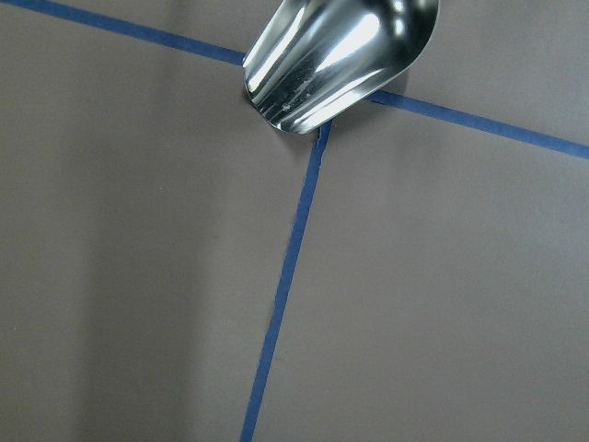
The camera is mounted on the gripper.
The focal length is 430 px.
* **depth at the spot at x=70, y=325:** 33.8 cm
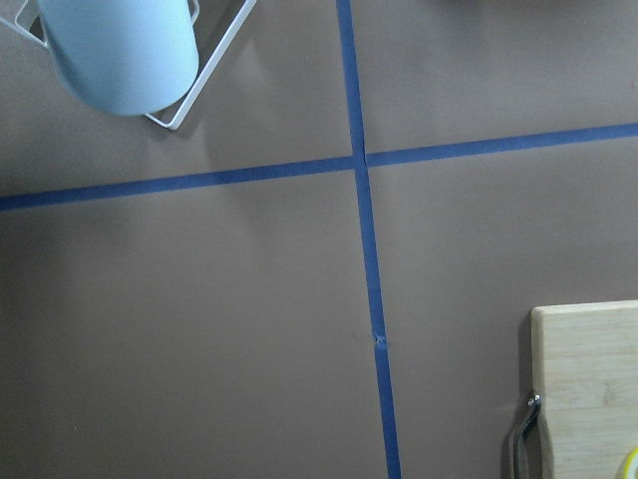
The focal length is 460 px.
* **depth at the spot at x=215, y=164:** 34.3 cm
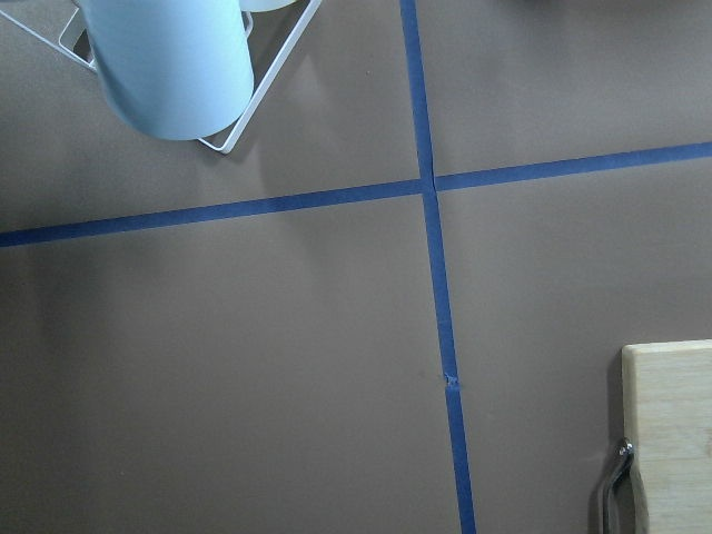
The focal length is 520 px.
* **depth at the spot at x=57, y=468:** 36.9 cm
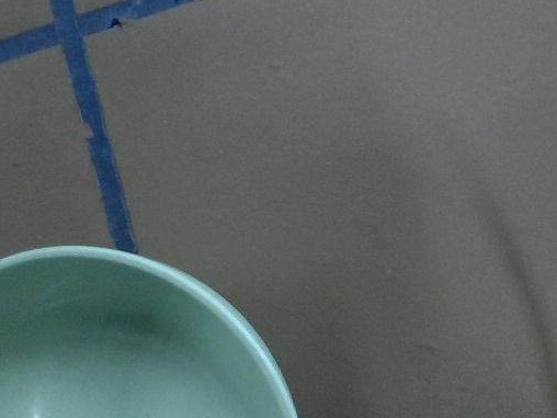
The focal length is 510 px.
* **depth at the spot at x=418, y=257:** 20.4 cm
